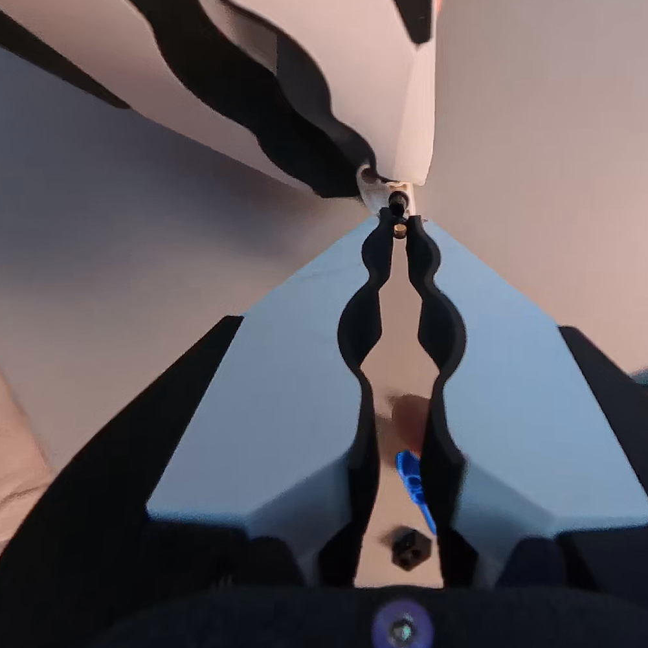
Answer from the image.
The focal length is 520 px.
<question>i need the depth for the spot at <281, 51>
(in cm)</question>
<answer>Roughly 14.3cm</answer>
<question>Report the depth value at the spot at <500, 25>. (in cm)</question>
<answer>Roughly 12.3cm</answer>
<question>Depth to the spot at <175, 44>, please. (in cm)</question>
<answer>Roughly 9.7cm</answer>
<question>Depth of the spot at <360, 243> from the viewer (cm)?</question>
<answer>Roughly 11.5cm</answer>
<question>the depth at the spot at <328, 449> (cm)?</question>
<answer>Roughly 7.4cm</answer>
